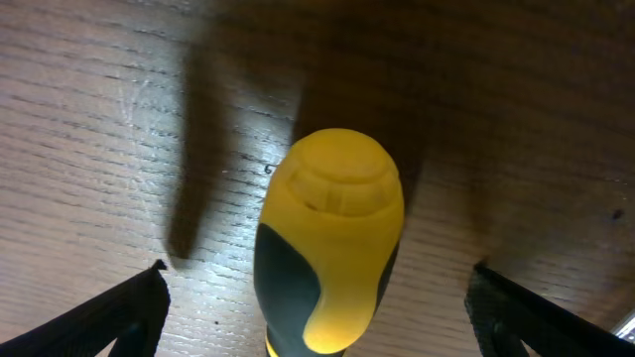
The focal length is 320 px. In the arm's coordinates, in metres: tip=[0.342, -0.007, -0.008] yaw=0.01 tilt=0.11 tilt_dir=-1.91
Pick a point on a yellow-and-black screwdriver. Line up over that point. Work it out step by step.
Yellow-and-black screwdriver: at (331, 216)
Going straight down, the gripper lands at: (315, 273)
Gap right in the image ≈ 0.004 m
Gap up in the image ≈ 0.046 m
Image right, in the arm's axes = (cos(yaw), sin(yaw)) = (cos(0.01), sin(0.01)) = (1.000, 0.010)
Image up, in the arm's axes = (-sin(yaw), cos(yaw)) = (-0.010, 1.000)
Move = gap right × image right + gap up × image up = 0.004 × (1.000, 0.010) + 0.046 × (-0.010, 1.000) = (0.004, 0.046) m
New position = tip + move = (0.342, -0.007) + (0.004, 0.046) = (0.346, 0.039) m
Distance to move = √(0.004² + 0.046²) = 0.046 m
Lined up before the move (within 0.02 m)? 0.046 ≥ 0.02, so no
